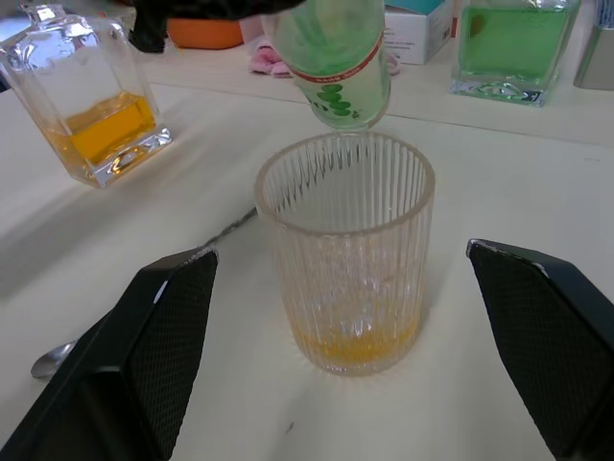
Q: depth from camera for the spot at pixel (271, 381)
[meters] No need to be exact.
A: 0.19 m
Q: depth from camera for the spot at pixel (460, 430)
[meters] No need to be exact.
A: 0.16 m
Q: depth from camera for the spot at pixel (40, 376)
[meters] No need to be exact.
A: 0.20 m
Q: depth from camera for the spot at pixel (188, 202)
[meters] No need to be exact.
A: 0.31 m
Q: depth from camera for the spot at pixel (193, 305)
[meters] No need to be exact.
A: 0.08 m
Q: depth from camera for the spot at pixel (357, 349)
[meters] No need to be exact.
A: 0.16 m
